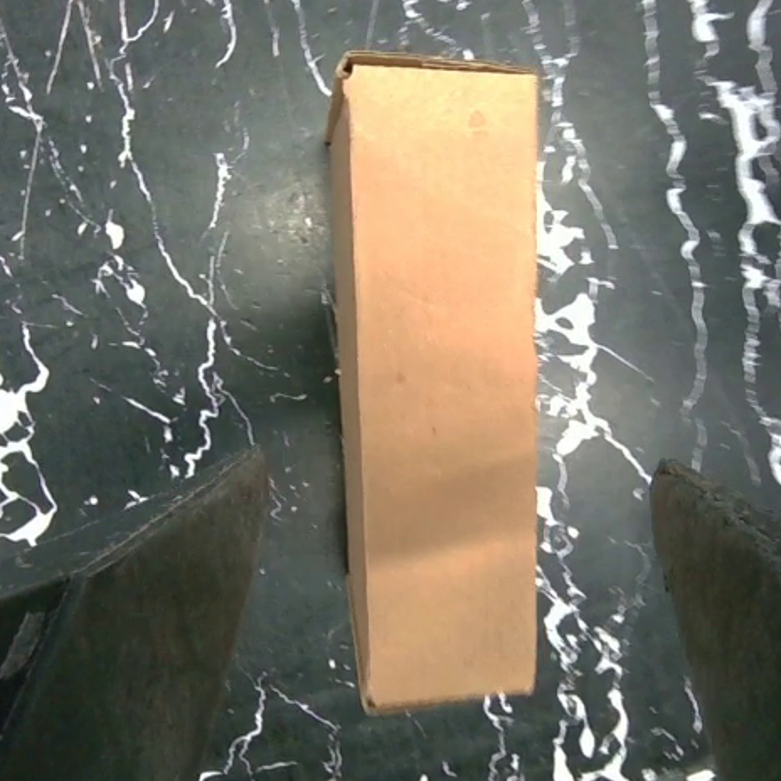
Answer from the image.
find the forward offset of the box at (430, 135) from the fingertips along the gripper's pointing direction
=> Around 7.6 cm forward.
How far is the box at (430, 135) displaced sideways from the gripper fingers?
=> From here, 0.8 cm left.
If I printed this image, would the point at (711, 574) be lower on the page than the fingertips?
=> Yes.
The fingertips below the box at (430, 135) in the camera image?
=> Yes.
